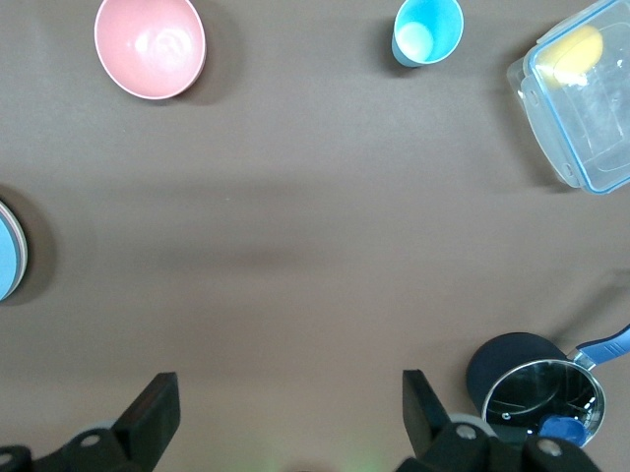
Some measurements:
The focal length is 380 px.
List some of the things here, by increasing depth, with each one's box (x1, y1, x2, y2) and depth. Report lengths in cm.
- yellow lemon: [536, 26, 603, 88]; 45.5 cm
- clear plastic food container: [508, 0, 630, 194]; 46.3 cm
- blue cup: [392, 0, 464, 67]; 50.5 cm
- pink bowl: [94, 0, 206, 99]; 50.7 cm
- blue plastic object: [538, 415, 588, 446]; 54.2 cm
- blue plate: [0, 203, 28, 300]; 54.9 cm
- blue plastic object: [0, 215, 20, 300]; 55.2 cm

